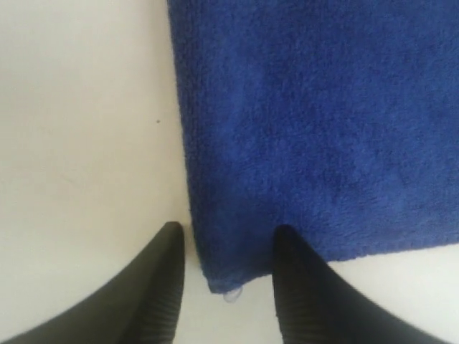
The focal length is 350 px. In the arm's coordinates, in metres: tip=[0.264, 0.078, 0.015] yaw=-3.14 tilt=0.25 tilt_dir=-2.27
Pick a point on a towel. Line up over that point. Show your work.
Towel: at (319, 104)
Where the gripper would land: (225, 245)
Offset right in the picture ≈ 0.034 m
Offset up in the picture ≈ 0.050 m
Picture right, in the arm's axes = (cos(yaw), sin(yaw)) = (cos(-3.14), sin(-3.14)) = (-1.000, -0.002)
Picture up, in the arm's axes = (-sin(yaw), cos(yaw)) = (0.002, -1.000)
Move = offset right × picture right + offset up × picture up = 0.034 × (-1.000, -0.002) + 0.050 × (0.002, -1.000) = (-0.034, -0.050) m
New position = tip + move = (0.264, 0.078) + (-0.034, -0.050) = (0.230, 0.028) m
Distance to move = √((-0.034)² + (-0.050)²) = 0.060 m
Lined up to begin with (within 0.02 m)? 0.060 ≥ 0.02, so no
